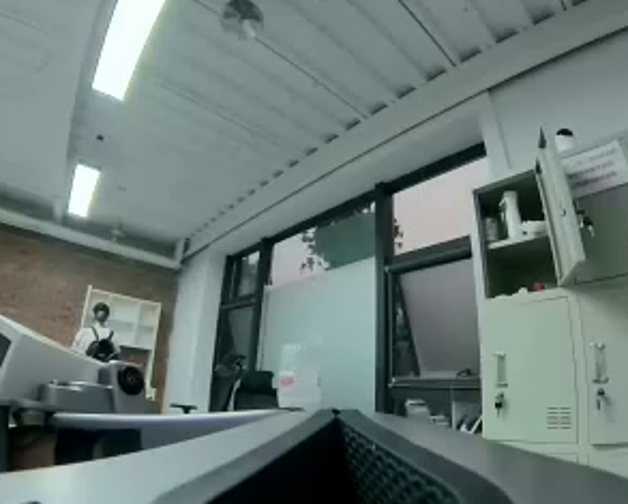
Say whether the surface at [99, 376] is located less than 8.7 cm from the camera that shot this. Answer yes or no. no
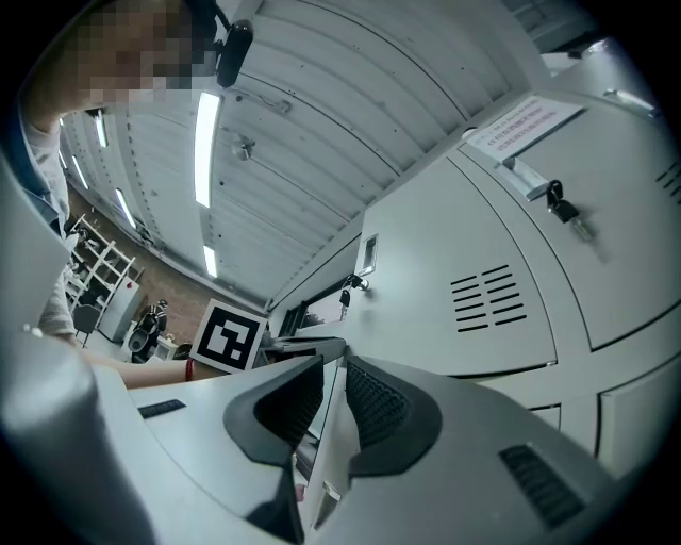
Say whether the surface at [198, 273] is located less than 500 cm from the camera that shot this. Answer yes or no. yes
